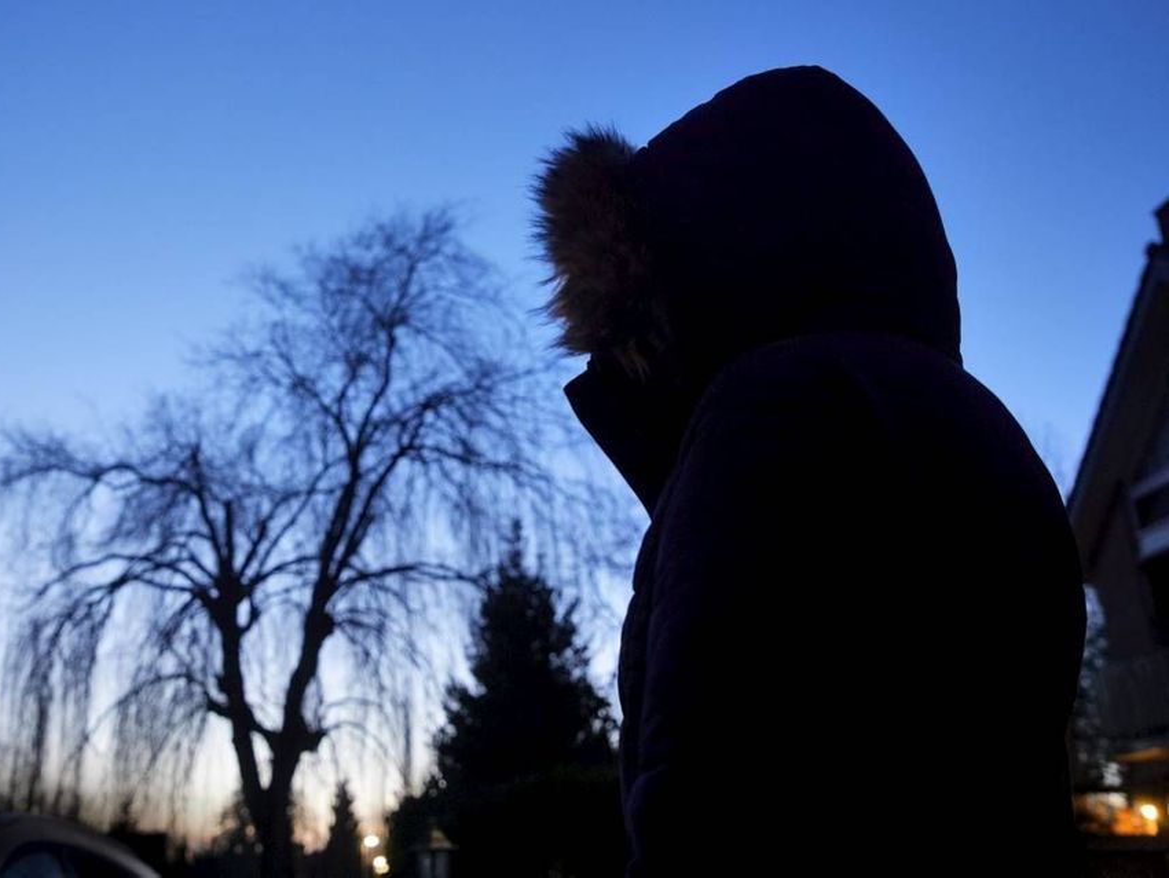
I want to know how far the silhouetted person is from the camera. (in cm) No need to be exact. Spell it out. one hundred thirty centimetres
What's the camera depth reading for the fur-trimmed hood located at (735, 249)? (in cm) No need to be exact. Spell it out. one hundred fifty-two centimetres
